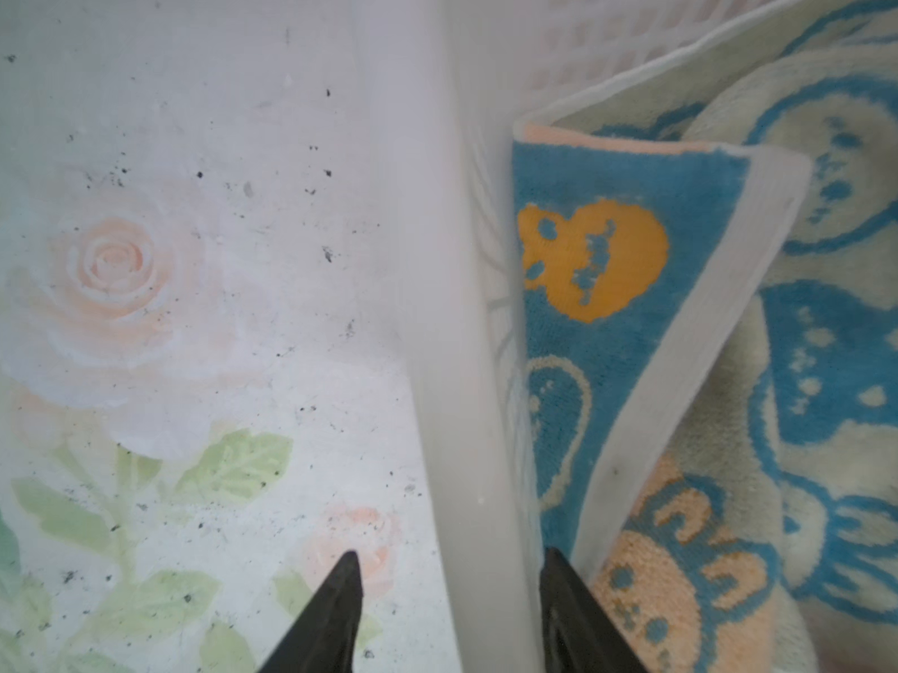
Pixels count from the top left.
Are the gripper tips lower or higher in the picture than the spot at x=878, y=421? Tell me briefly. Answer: In the picture, the gripper tips appear lower than the spot at x=878, y=421.
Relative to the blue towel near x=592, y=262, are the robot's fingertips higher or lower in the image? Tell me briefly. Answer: In the image, the robot's fingertips appear lower than the blue towel near x=592, y=262.
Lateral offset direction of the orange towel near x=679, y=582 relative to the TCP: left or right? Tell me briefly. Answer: To line up with the orange towel near x=679, y=582, the gripper must shift right.
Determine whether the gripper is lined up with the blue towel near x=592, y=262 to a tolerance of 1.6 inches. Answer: no
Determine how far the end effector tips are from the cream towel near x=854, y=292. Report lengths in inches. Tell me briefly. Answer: The gap between the jaw tips and the cream towel near x=854, y=292 is about 6 inches.
